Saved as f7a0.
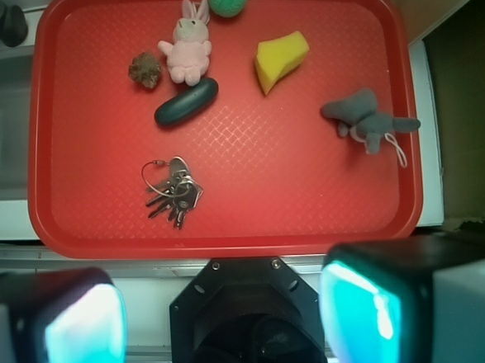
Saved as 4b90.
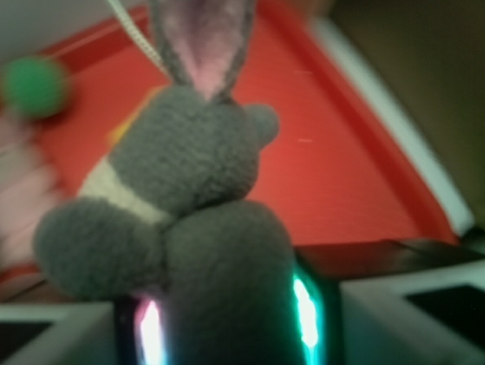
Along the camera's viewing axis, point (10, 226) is fourteen centimetres out.
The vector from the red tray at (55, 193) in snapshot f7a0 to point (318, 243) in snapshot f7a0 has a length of twenty-eight centimetres.
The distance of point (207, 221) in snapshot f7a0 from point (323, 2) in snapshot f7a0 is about twenty-nine centimetres.
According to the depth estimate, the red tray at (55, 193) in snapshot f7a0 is twenty-seven centimetres from the camera.
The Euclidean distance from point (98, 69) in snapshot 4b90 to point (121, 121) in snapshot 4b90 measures five centimetres.
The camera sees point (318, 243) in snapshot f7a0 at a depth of twenty-eight centimetres.
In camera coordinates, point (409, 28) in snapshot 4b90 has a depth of eighteen centimetres.
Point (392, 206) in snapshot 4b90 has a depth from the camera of twenty-one centimetres.
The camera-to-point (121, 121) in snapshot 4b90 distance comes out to nineteen centimetres.
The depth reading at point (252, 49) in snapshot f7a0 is thirty centimetres.
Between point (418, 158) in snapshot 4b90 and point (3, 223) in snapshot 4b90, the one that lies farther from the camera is point (418, 158) in snapshot 4b90.
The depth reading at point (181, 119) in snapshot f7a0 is twenty-eight centimetres.
